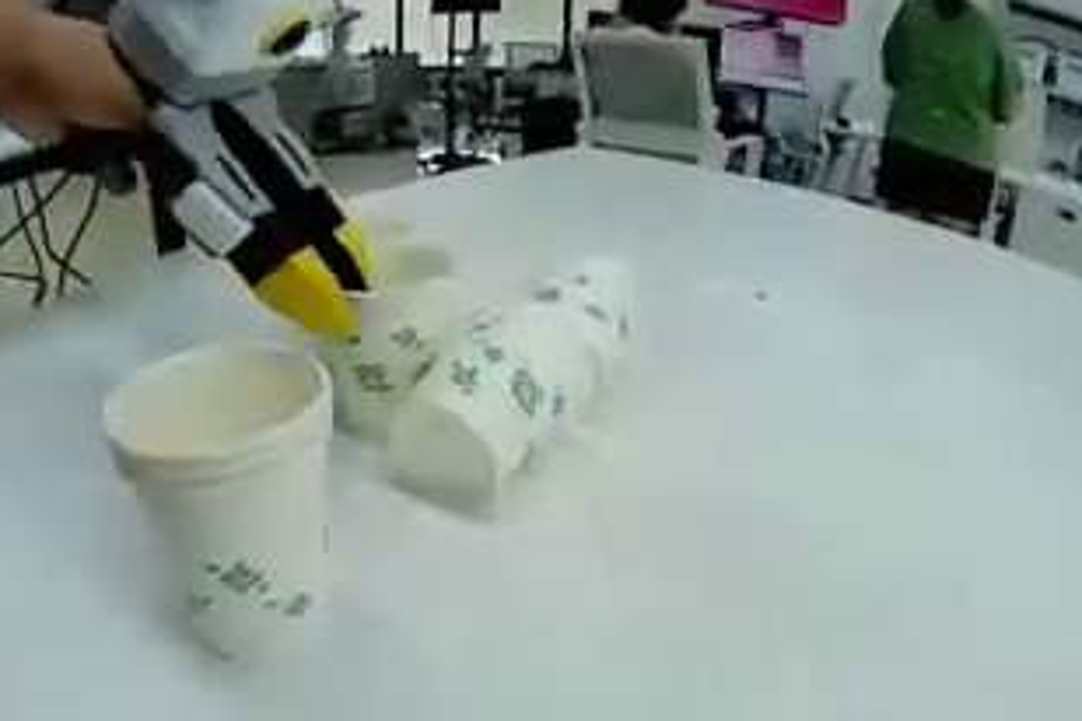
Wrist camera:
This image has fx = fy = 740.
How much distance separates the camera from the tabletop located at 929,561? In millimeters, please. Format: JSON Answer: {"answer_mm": 255}
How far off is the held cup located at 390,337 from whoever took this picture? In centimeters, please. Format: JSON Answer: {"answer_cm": 32.1}
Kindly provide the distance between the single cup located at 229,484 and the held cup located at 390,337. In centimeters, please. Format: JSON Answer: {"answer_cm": 14.0}
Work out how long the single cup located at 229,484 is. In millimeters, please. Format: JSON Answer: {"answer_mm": 94}
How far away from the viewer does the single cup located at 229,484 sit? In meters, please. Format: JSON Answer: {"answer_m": 0.195}
